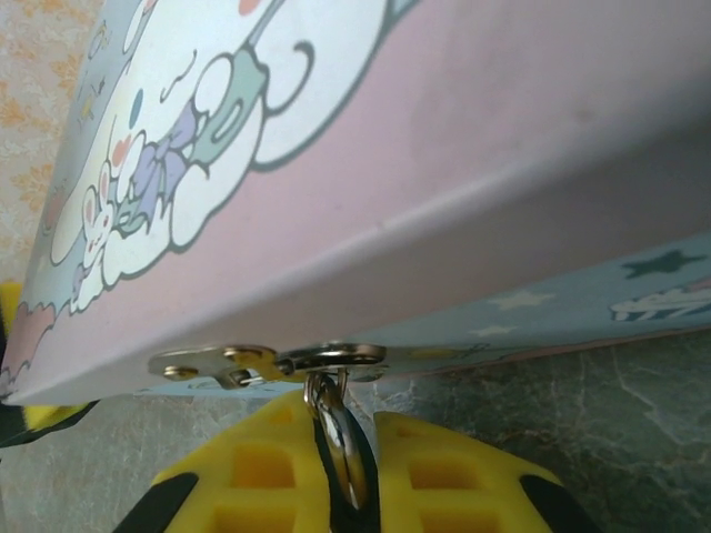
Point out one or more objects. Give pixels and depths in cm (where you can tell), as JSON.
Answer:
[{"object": "tin", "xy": [444, 167], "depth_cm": 3.2}, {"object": "hasp", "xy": [267, 359]}, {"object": "padlock", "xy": [344, 444], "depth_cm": 7.0}]

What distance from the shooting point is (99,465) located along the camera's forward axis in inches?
9.95

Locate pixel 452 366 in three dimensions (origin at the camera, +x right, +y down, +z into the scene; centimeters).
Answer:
(2.1, 2.4, 10.0)

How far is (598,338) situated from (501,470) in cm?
2.9

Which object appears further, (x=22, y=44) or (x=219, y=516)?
(x=22, y=44)

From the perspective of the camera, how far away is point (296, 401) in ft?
0.28

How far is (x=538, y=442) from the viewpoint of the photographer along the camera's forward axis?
0.09 m

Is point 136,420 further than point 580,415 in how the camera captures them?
Yes

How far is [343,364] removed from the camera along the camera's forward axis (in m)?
0.07

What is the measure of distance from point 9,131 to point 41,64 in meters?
0.09

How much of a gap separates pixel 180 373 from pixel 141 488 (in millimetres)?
183

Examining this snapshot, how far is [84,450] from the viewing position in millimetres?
277

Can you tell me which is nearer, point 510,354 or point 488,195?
point 488,195

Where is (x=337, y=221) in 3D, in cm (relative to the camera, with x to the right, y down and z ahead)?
(-0.2, -0.4, 3.8)

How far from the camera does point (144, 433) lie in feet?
0.72

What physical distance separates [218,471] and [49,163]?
58.4 cm

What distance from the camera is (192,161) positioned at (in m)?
0.06

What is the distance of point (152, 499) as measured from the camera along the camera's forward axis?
0.06m
